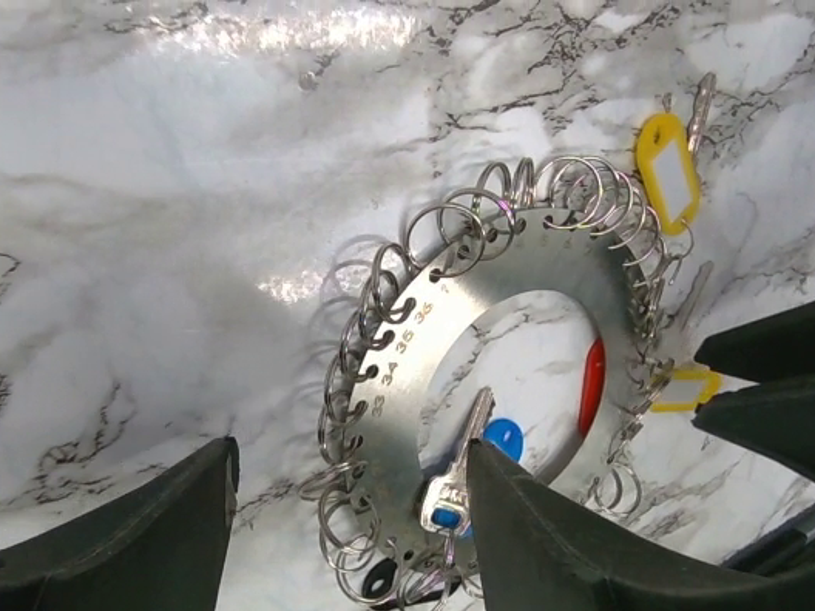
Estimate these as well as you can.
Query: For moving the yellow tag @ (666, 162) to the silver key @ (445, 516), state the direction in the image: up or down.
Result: Down
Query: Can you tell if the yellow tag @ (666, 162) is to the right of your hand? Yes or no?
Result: Yes
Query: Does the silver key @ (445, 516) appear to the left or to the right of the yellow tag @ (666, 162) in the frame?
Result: Left
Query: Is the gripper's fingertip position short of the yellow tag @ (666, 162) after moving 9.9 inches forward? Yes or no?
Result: No
